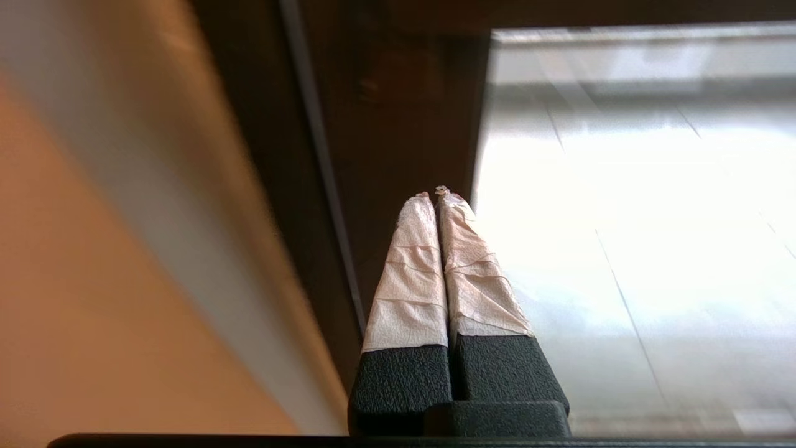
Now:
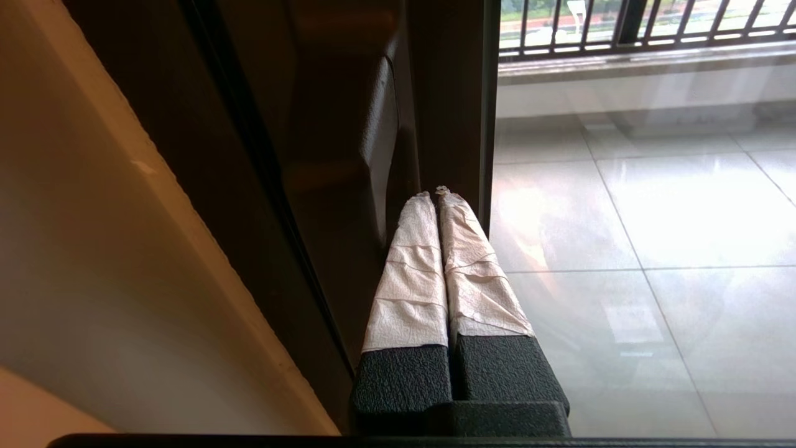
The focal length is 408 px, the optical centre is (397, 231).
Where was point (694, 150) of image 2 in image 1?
[644, 120]
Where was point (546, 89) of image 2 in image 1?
[509, 57]
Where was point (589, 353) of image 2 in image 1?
[545, 307]
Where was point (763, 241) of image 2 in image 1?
[700, 204]
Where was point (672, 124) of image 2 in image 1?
[625, 95]
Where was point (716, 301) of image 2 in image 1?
[658, 258]
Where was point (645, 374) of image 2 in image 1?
[595, 325]
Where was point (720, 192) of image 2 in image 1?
[665, 160]
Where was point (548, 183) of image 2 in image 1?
[509, 150]
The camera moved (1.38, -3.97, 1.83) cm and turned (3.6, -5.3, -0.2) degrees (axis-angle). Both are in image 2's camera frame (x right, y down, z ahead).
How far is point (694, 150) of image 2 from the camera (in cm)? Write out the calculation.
In image 1: (644, 120)
Lens distortion: small
Without the rotation = (644, 120) rotated by (-3.6, 5.3, 0.2) degrees = (695, 142)
Shift in y = 142 - 150 = -8 px, too small to triangulate
Depth by eye ~ 165.4 cm
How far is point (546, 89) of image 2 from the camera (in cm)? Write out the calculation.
In image 1: (509, 57)
Lens distortion: small
Without the rotation = (509, 57) rotated by (-3.6, 5.3, 0.2) degrees = (548, 82)
Shift in y = 82 - 89 = -7 px, too small to triangulate
Depth by eye ~ 176.8 cm
